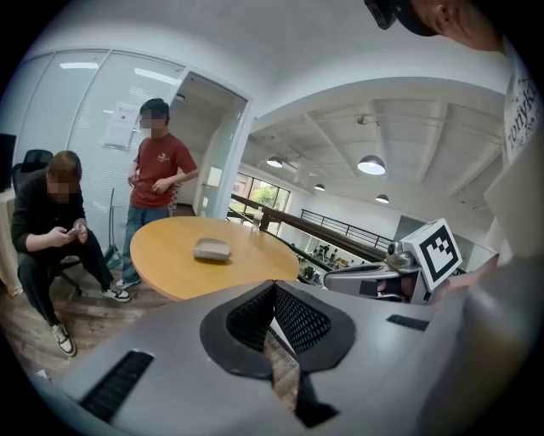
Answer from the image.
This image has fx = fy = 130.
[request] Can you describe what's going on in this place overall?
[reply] This is a bright indoor space with a white beamed ceiling, hanging lamps and frosted glass partitions. One person sits looking down at something in their hands while another stands nearby, and part of a third person shows at the right edge. A black gripper is in the foreground, facing a round table with a small object on it.
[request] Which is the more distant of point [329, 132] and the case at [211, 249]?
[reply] point [329, 132]
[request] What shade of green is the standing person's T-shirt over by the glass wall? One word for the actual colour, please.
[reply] Red
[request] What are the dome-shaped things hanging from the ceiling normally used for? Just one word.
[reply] Lighting
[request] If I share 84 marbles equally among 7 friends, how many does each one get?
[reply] 12 marbles each
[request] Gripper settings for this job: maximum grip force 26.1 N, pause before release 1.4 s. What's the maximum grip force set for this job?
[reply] The maximum grip force is set to 26.1 N.
